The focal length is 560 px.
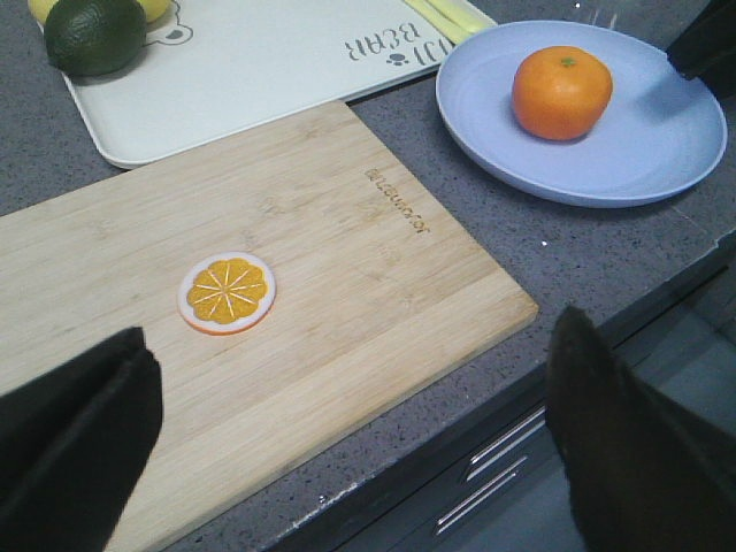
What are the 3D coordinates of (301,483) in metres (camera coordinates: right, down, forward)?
(-0.034, 0.118, 0.286)

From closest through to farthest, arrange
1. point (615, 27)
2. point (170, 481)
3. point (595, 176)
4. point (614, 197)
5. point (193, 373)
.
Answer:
point (170, 481)
point (193, 373)
point (614, 197)
point (595, 176)
point (615, 27)

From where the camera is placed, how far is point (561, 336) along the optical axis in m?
0.101

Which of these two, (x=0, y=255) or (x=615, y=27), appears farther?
(x=615, y=27)

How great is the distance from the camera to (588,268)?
0.382 m

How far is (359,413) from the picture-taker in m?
0.300

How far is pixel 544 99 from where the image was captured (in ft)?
1.386

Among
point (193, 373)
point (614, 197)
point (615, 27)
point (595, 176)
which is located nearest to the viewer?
point (193, 373)

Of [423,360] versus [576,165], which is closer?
[423,360]

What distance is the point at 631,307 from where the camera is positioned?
14.53 inches

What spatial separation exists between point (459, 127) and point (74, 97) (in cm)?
30.8

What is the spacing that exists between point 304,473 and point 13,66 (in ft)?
1.449

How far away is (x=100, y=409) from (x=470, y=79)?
18.31 inches

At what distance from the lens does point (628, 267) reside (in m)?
0.384

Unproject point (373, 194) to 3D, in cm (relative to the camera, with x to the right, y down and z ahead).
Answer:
(0.3, -3.9, 39.7)

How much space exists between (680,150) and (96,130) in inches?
17.93

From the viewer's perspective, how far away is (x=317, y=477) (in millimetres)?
288

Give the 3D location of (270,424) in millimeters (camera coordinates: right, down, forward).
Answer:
(-51, 90, 293)

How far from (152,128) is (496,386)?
0.326 meters

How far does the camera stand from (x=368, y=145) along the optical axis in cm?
42.9

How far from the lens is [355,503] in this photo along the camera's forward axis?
0.995 feet

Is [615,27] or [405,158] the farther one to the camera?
[615,27]

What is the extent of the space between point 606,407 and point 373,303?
25.8 centimetres
